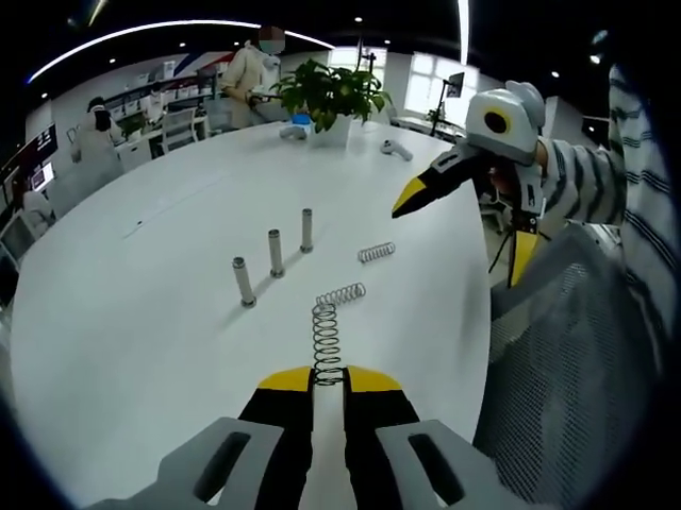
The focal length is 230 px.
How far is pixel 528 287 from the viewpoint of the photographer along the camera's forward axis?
217 mm

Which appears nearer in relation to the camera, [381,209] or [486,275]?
[486,275]

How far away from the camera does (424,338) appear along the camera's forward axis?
209mm

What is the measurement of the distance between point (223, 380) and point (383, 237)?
0.919ft

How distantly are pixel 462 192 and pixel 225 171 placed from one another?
0.65 metres

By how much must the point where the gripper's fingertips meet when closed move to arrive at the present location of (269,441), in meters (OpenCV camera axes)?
(-0.022, -0.009, -0.069)

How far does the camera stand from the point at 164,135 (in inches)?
72.61

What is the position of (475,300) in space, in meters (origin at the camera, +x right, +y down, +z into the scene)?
(0.184, 0.046, 0.252)

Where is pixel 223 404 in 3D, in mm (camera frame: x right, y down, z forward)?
(-91, 115, 143)

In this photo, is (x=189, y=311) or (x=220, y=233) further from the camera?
(x=220, y=233)

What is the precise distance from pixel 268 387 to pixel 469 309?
252 millimetres

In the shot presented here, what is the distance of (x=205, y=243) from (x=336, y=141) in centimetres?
62.9

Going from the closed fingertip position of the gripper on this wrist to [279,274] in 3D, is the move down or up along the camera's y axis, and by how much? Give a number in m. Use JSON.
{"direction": "up", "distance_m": 0.047}

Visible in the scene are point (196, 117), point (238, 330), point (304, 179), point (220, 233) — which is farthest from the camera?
point (196, 117)

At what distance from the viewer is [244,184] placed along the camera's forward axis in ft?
1.45

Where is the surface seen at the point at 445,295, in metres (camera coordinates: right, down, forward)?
(0.137, 0.039, 0.254)

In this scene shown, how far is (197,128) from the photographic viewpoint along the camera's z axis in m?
2.21

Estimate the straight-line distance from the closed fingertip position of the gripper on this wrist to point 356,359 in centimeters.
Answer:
8.0

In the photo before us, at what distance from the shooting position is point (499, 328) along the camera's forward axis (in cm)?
24.1

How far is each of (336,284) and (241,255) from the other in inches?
5.13

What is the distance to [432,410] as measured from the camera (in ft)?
0.50

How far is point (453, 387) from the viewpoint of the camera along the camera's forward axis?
168 mm

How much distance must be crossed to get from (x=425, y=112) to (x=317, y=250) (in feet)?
17.40

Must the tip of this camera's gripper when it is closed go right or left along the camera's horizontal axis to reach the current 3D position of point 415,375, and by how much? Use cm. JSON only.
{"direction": "right", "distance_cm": 7.0}

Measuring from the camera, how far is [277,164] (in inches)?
21.51

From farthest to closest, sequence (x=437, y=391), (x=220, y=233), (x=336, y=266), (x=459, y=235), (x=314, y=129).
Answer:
(x=314, y=129)
(x=459, y=235)
(x=220, y=233)
(x=336, y=266)
(x=437, y=391)

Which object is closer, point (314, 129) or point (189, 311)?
point (189, 311)
